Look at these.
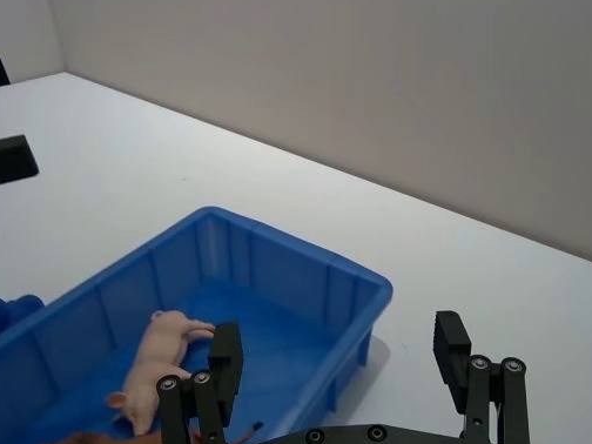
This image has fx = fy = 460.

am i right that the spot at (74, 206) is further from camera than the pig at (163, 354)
Yep

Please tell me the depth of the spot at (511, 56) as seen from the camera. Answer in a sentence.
The camera is 43.3 centimetres from the spot at (511, 56).

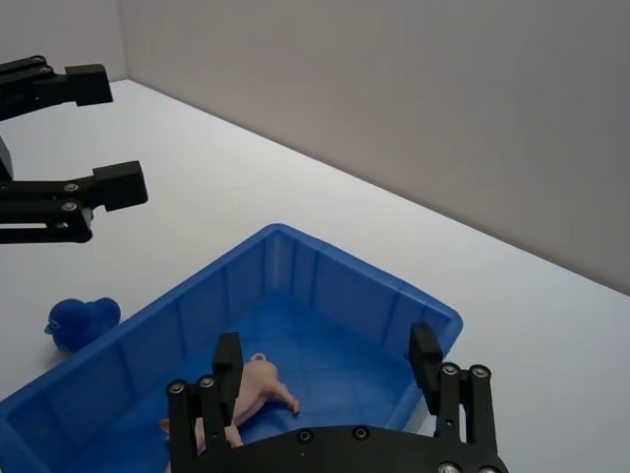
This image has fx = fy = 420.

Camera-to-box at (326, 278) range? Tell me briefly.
Approximately 35.5 centimetres.

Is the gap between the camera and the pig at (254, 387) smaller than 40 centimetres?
Yep

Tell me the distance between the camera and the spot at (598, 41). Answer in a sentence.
That's 37.4 centimetres.

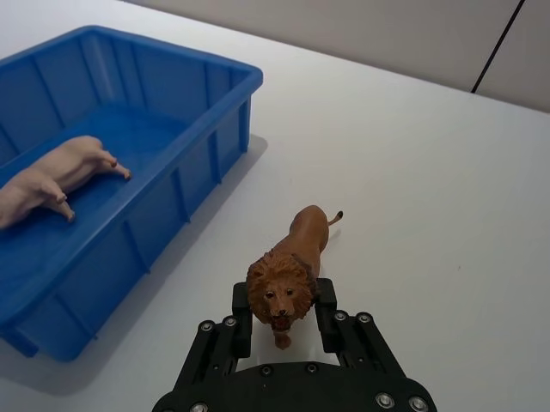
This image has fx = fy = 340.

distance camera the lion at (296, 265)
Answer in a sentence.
It's 15.5 centimetres away.

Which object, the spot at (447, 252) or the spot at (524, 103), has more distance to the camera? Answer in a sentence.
The spot at (524, 103) lies farther out.

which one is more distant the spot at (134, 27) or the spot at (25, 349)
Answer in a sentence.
I think the spot at (134, 27).

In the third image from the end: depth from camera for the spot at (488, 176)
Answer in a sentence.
It's about 50.3 centimetres away.

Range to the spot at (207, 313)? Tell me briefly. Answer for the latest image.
About 20.4 centimetres.

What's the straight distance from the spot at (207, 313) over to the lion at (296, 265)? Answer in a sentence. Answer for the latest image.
It comes to 8.0 centimetres.

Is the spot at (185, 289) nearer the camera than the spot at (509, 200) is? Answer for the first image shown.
Yep

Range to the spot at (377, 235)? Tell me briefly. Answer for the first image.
49.6 centimetres, roughly.

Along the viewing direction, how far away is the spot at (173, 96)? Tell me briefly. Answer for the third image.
Around 31.7 centimetres.

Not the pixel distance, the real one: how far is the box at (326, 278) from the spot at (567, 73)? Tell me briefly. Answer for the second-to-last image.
Roughly 30.8 centimetres in a straight line.

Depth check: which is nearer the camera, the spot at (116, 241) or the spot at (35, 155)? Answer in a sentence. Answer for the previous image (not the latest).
The spot at (116, 241) is closer.

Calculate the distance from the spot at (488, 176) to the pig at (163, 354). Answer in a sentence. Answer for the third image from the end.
My estimate is 38.1 centimetres.

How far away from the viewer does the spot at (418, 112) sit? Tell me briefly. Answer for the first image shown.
51.6 centimetres from the camera.

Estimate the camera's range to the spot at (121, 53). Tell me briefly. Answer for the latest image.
30.7 centimetres from the camera.

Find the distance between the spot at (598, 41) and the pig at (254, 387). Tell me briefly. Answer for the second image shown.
Estimated: 42.1 centimetres.

